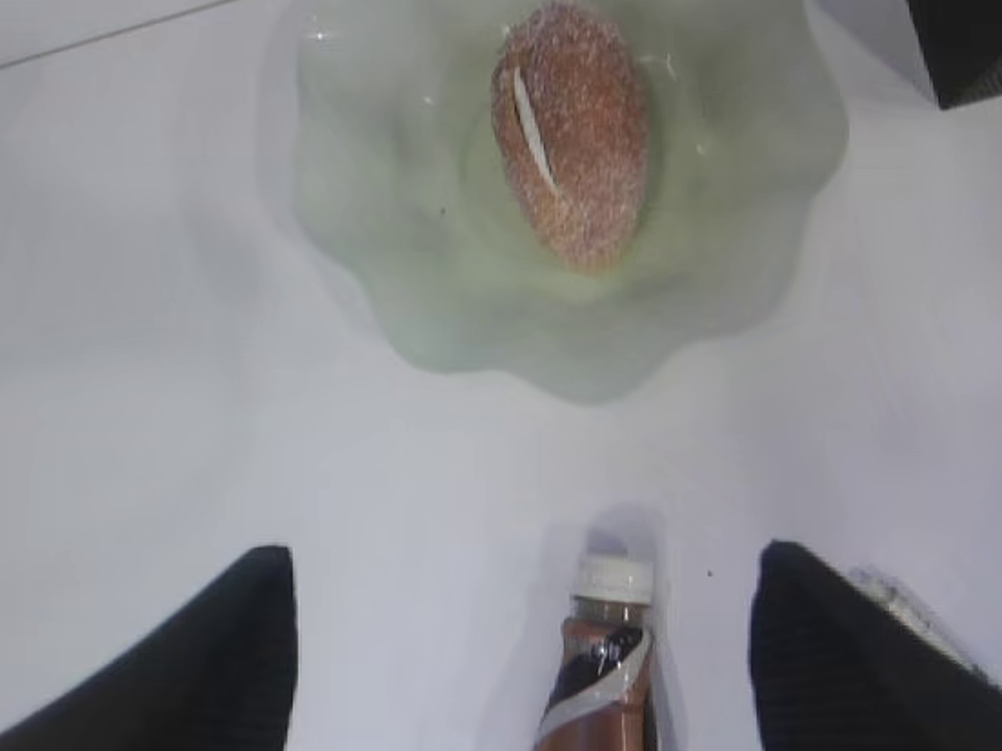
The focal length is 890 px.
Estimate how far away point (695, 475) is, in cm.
38.6
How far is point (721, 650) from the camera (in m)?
0.38
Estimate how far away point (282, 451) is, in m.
0.40
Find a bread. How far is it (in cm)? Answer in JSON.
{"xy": [568, 88], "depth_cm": 33.9}
